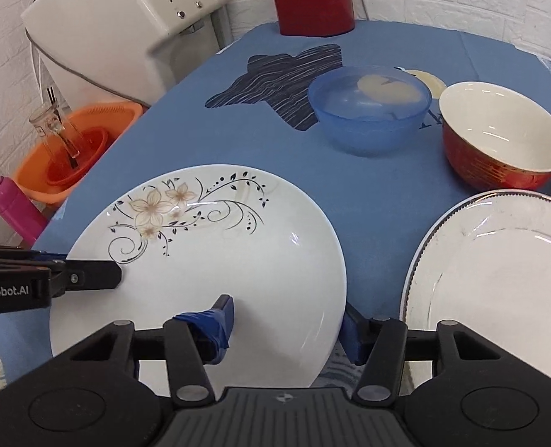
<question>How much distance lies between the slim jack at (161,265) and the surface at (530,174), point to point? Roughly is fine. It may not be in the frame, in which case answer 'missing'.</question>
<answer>missing</answer>
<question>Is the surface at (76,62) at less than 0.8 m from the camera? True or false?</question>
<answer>True.</answer>
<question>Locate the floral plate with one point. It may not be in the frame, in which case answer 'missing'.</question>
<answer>(202,256)</answer>
